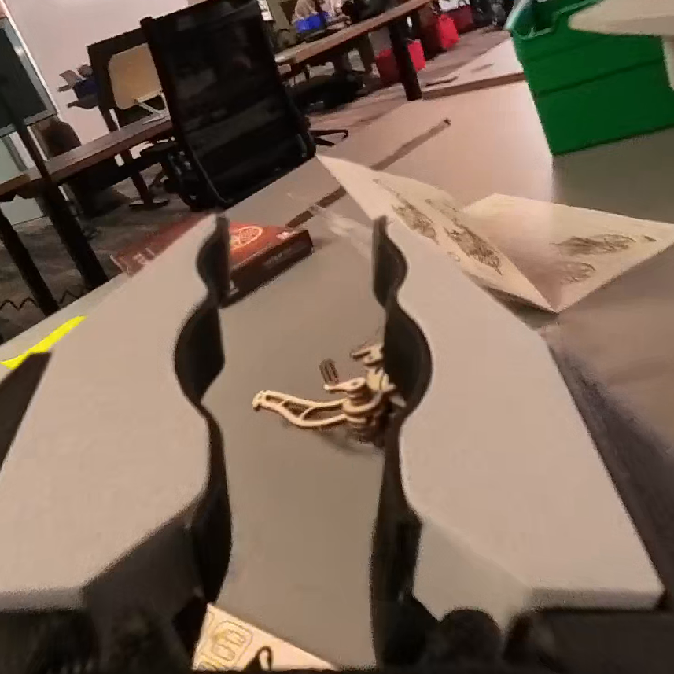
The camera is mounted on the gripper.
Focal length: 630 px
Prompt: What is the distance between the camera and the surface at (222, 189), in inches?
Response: 87.0 in.

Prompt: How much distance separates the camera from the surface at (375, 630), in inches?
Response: 7.6 in.

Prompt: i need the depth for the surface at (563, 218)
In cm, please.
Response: 38.7 cm.

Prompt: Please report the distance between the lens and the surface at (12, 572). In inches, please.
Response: 2.6 in.

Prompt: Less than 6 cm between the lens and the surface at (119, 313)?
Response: No.

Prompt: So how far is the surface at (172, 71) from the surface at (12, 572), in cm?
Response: 219.2 cm.

